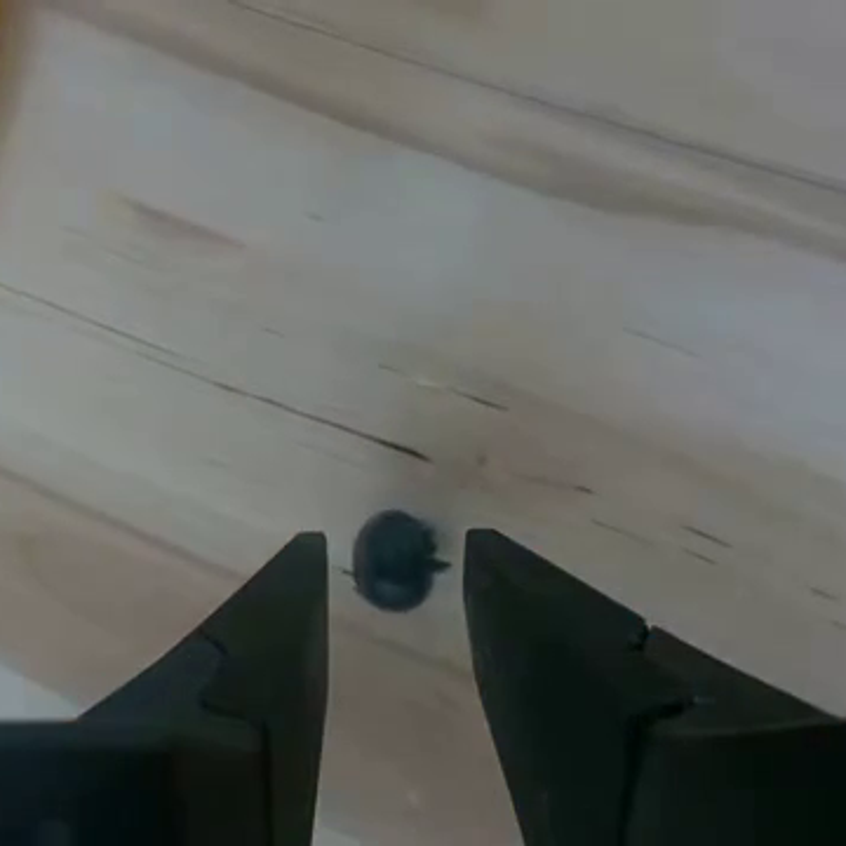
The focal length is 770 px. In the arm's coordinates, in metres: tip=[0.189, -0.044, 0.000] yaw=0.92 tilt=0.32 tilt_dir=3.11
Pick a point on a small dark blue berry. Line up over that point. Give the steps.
Small dark blue berry: pixel (391, 560)
Going straight down, the gripper lands at: (407, 538)
Offset right in the image ≈ -0.002 m
Offset up in the image ≈ -0.004 m
Image right, in the arm's axes = (cos(yaw), sin(yaw)) = (cos(0.92), sin(0.92)) = (0.606, 0.796)
Image up, in the arm's axes = (-sin(yaw), cos(yaw)) = (-0.796, 0.606)
Move = offset right * image right + offset up * image up = -0.002 * (0.606, 0.796) + (-0.004) * (-0.796, 0.606) = (0.002, -0.004) m
Target = tip + move = (0.189, -0.044) + (0.002, -0.004) = (0.191, -0.048) m
Length of the move = sqrt(0.002^2 + (-0.004)^2) = 0.004 m
Lined up already (within 0.02 m)? 0.004 < 0.02, so yes
